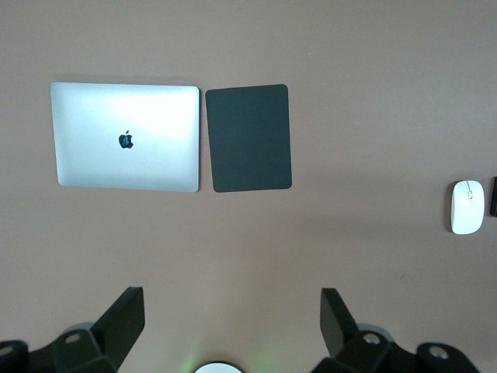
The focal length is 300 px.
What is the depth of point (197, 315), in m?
0.695
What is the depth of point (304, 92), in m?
0.592
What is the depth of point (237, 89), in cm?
59.5
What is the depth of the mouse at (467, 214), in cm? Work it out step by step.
Physical span ≈ 11.0 cm
Edges: (467, 180), (467, 233)
Apparent span = 233 - 180 = 53 px
Depth = focal length × physical span / apparent span = 300 × 11.0 / 53 = 62.3 cm
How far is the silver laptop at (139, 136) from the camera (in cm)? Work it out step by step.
Physical span ≈ 30.8 cm
Edges: (54, 134), (198, 139)
Apparent span = √((198 - 54)² + (139 - 134)²) = 144 px
Depth = focal length × physical span / apparent span = 300 × 30.8 / 144 = 64.2 cm
